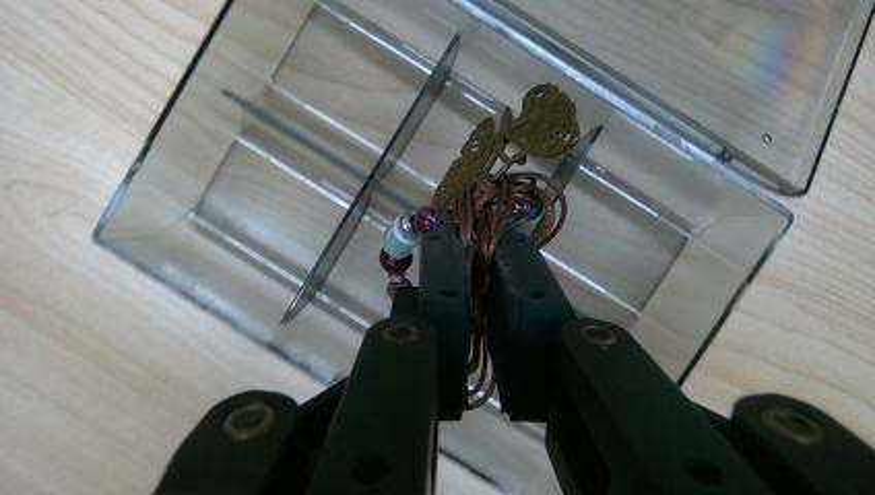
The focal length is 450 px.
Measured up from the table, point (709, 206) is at 0.0 centimetres.
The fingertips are 7.2 centimetres off the table.
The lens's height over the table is 18.4 centimetres.
